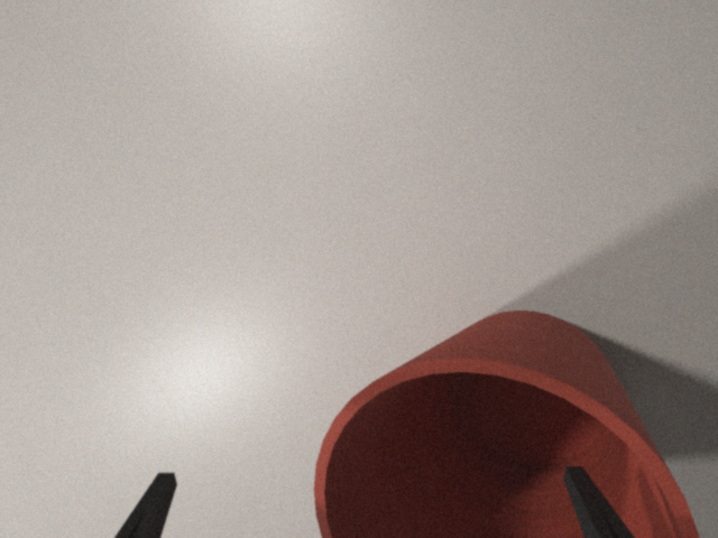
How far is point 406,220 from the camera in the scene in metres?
0.201

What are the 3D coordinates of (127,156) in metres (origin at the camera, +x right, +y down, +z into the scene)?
(-0.104, -0.051, 0.246)

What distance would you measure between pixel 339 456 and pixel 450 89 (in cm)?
12.3

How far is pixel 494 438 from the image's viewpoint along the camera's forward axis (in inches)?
7.92

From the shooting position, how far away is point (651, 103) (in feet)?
0.536

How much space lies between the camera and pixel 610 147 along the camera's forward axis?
170 millimetres

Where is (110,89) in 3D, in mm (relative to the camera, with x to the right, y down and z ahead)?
(-110, -80, 242)

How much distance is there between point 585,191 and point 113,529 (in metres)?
0.300

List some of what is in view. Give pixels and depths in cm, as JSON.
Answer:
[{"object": "cup", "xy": [494, 442], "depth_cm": 20.1}]

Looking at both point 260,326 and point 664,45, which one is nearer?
point 664,45

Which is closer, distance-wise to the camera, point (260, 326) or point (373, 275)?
point (373, 275)

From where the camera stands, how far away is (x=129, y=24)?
231 mm

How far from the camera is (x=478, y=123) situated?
0.184 m

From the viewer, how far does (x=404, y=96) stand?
19.2 cm

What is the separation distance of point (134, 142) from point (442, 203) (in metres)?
0.142

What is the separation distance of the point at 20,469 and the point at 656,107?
37.6cm

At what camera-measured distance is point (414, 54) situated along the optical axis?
0.615 ft
